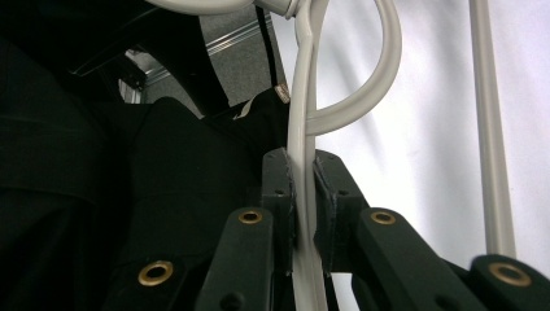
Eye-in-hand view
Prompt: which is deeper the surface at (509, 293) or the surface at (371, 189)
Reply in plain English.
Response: The surface at (371, 189) lies farther out.

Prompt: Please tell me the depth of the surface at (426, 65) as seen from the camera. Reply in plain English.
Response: Estimated at 21 centimeters.

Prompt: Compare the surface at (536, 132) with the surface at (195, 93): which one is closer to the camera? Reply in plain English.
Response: The surface at (536, 132) sits closer.

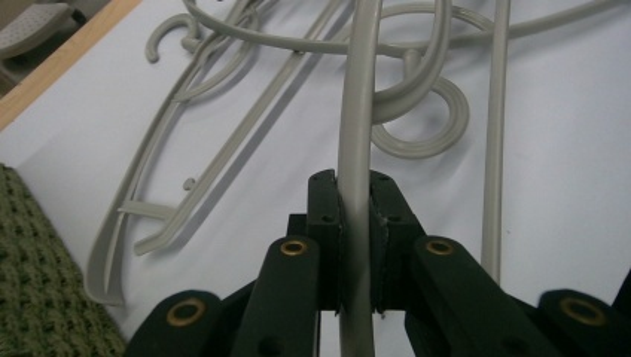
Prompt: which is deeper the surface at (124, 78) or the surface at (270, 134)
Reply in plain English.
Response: The surface at (124, 78) lies farther out.

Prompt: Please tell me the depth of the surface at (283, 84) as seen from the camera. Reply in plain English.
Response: Estimated at 25 centimeters.

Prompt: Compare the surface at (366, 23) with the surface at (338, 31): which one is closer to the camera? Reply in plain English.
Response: The surface at (366, 23) sits closer.

